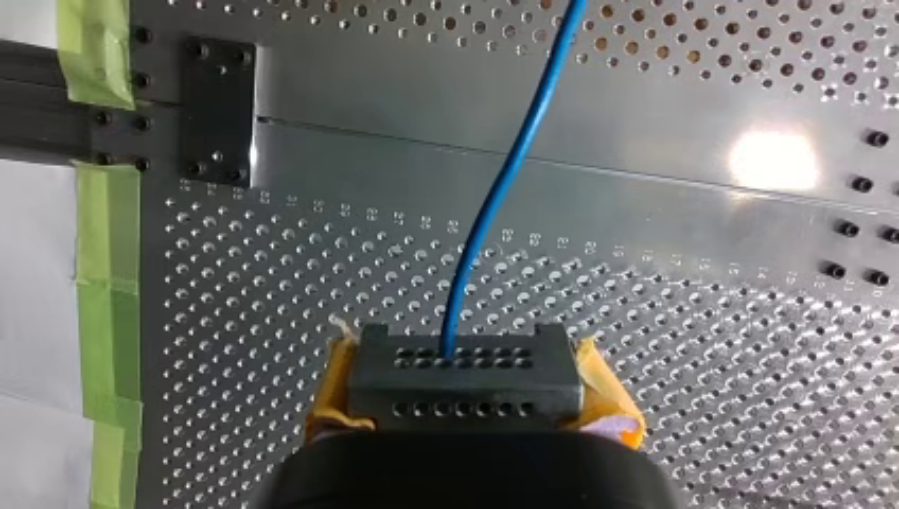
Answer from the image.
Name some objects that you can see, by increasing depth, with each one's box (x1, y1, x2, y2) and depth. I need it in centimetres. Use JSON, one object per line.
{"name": "black screw", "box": [865, 129, 891, 148], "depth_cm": 41.5}
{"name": "black screw", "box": [850, 176, 874, 193], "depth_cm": 42.8}
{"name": "black screw", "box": [835, 221, 861, 238], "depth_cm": 43.3}
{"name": "black screw", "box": [189, 40, 210, 59], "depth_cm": 44.0}
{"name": "black screw", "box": [823, 263, 846, 280], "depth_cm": 44.1}
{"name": "green tape strip", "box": [57, 0, 136, 110], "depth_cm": 44.5}
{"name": "black metal plate", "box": [180, 38, 257, 187], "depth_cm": 44.9}
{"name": "green tape strip", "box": [76, 163, 142, 509], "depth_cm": 47.9}

